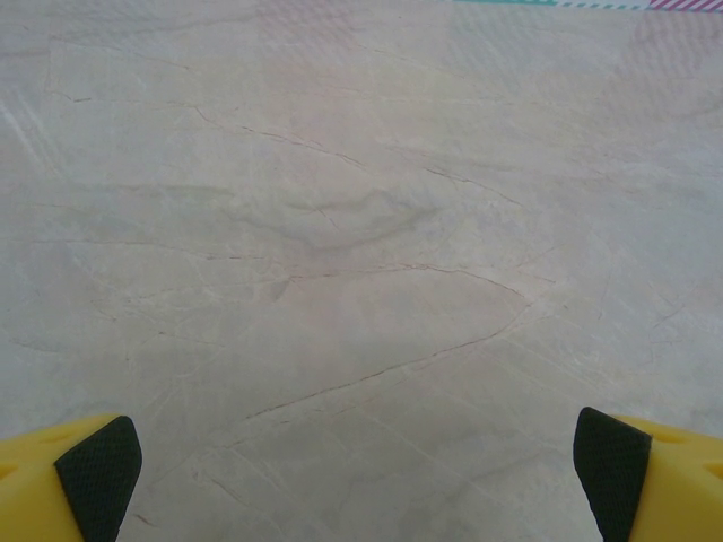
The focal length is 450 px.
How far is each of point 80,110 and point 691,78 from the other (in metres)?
0.393

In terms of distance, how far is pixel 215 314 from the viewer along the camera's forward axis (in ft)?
0.565

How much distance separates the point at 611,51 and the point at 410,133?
0.193 metres

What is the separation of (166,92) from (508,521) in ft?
0.898

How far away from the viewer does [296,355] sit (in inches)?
6.44

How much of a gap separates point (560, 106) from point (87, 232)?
0.891 feet

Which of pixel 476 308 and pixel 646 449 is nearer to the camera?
pixel 646 449

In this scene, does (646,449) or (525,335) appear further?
(525,335)

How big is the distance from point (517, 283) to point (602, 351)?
41 millimetres

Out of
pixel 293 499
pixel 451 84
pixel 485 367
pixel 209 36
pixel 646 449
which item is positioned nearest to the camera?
pixel 646 449

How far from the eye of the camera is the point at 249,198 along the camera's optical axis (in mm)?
211

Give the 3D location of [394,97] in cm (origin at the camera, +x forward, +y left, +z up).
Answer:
(27.0, -2.4, 10.7)

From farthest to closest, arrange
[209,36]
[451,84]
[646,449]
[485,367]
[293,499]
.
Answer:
[209,36]
[451,84]
[485,367]
[293,499]
[646,449]

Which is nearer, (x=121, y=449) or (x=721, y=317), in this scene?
(x=121, y=449)

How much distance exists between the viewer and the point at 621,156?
24.6 centimetres

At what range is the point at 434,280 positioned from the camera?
187mm

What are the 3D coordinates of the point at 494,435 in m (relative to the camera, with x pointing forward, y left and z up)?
(0.150, -0.047, -0.055)

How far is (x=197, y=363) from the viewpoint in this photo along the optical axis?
0.160 meters

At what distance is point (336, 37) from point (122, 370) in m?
0.264

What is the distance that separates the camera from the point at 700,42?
33.7 centimetres

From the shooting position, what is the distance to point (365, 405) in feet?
0.504

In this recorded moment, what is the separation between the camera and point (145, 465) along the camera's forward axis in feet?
0.453

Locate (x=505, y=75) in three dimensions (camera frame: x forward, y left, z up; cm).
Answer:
(29.3, -10.0, 13.1)
